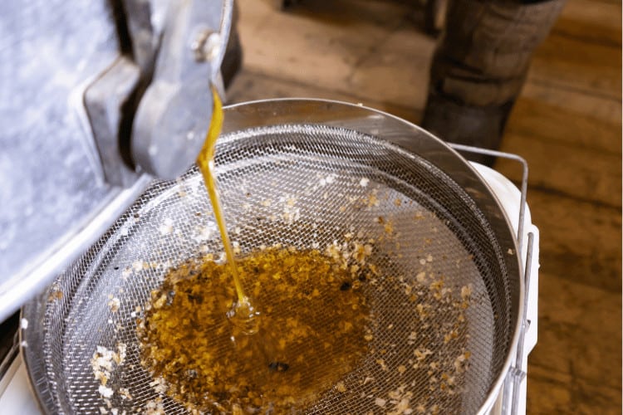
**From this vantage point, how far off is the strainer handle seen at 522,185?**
Approximately 45.4 cm.

